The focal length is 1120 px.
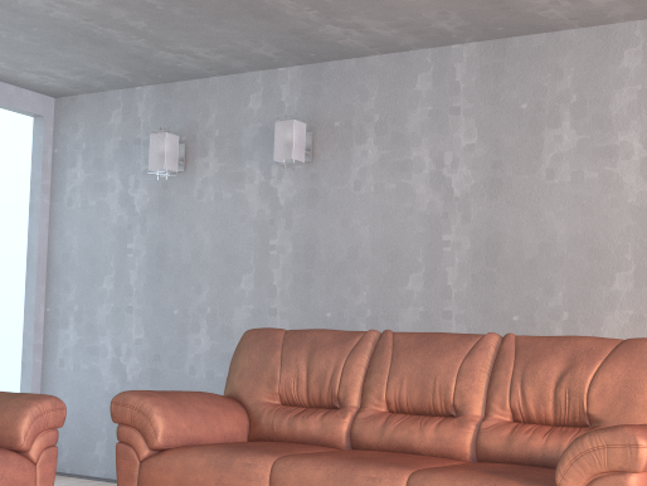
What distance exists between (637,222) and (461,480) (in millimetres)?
2047

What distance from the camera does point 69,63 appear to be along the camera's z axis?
6.46 m

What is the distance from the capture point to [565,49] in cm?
565

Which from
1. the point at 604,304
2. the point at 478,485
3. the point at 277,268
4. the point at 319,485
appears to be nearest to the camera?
the point at 478,485

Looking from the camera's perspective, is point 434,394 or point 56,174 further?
point 56,174

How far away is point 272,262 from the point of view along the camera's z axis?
6.35m

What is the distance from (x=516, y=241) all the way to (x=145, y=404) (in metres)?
2.14

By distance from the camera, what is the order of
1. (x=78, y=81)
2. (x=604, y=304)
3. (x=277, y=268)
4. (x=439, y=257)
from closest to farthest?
(x=604, y=304)
(x=439, y=257)
(x=277, y=268)
(x=78, y=81)

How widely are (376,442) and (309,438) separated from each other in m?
0.33

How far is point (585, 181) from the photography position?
18.1ft

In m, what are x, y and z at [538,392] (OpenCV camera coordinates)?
(0.83, 0.59, 4.44)

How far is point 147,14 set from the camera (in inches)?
217

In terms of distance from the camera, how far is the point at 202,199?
21.8ft

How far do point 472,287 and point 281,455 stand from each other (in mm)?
1822

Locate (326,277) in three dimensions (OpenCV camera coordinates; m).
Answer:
(0.01, 0.19, 6.16)

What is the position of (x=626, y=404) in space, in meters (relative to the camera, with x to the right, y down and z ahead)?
(1.12, 0.61, 4.26)

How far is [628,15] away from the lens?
542cm

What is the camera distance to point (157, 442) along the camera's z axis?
4448 millimetres

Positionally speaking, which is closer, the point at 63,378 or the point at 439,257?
the point at 439,257

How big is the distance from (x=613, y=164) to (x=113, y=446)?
11.1 feet

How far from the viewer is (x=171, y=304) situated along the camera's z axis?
6.67 metres

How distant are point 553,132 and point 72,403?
134 inches

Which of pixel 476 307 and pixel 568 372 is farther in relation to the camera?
pixel 476 307
